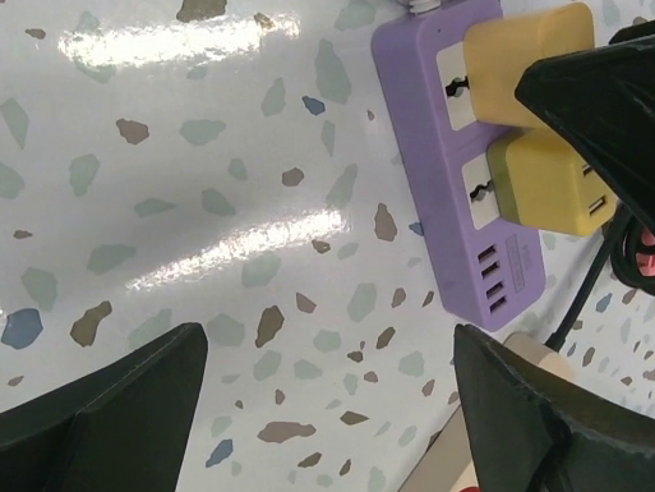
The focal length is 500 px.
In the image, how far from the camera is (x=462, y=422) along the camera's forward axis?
0.974ft

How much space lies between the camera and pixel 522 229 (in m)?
0.247

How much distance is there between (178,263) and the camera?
204 mm

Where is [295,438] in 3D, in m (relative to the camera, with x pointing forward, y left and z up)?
(0.254, 0.016, -0.099)

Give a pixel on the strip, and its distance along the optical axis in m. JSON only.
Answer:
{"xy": [443, 194], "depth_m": 0.225}

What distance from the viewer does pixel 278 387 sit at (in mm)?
242

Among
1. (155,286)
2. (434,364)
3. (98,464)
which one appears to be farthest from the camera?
(434,364)

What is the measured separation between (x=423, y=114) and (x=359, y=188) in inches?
1.80

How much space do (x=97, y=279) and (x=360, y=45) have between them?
0.144 meters

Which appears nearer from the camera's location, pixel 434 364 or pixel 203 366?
pixel 203 366

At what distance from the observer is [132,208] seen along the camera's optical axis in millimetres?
191

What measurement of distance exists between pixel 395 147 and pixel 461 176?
3.6 centimetres

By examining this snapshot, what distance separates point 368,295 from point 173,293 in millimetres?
95

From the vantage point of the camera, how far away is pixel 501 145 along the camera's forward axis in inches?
8.50

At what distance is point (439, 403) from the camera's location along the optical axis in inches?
11.72

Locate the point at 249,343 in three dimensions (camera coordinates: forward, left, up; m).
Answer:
(0.228, 0.035, -0.044)

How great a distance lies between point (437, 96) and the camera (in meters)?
0.203

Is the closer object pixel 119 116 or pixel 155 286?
pixel 119 116
